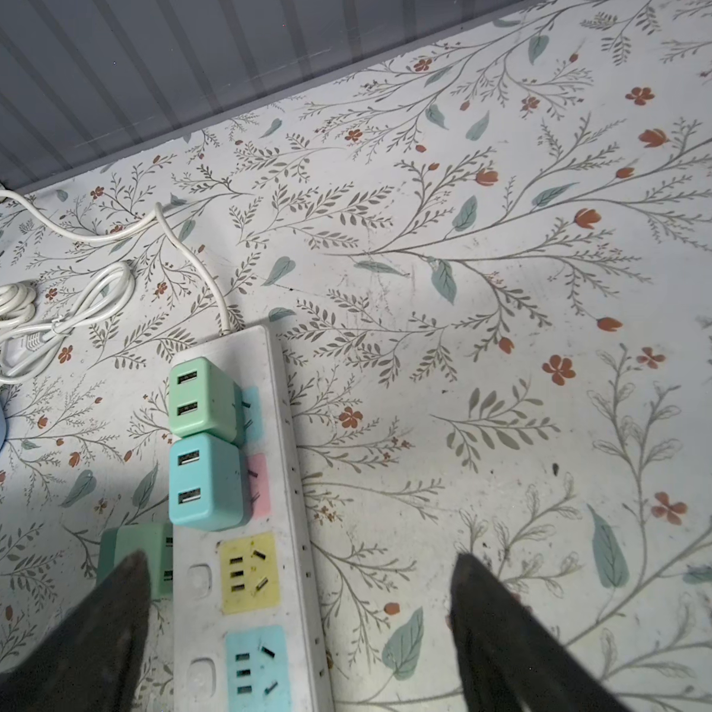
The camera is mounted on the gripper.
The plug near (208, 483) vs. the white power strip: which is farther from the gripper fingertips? The white power strip
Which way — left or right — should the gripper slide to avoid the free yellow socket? Right
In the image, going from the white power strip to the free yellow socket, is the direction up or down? Down
